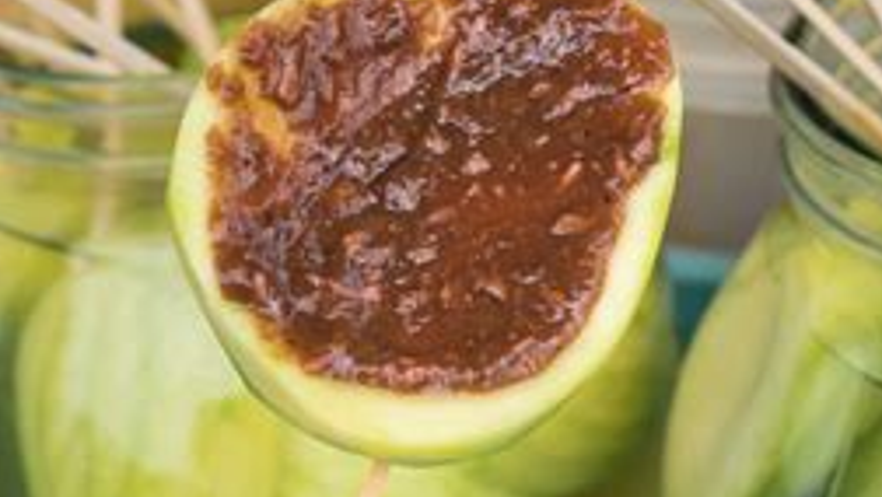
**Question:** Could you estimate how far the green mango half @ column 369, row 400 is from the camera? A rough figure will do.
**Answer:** 70 cm

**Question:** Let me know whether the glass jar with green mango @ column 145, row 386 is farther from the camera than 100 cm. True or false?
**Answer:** false

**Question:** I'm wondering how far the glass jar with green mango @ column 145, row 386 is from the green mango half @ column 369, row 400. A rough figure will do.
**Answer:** 10 cm

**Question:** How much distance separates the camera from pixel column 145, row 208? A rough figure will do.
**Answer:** 80 cm

